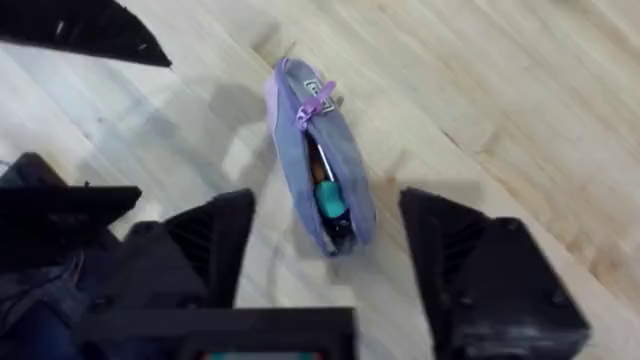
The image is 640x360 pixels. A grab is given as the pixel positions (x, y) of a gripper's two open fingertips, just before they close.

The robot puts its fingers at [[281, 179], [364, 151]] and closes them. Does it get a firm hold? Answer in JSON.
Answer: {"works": true}

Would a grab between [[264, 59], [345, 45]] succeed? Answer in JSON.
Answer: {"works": false, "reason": "slips"}

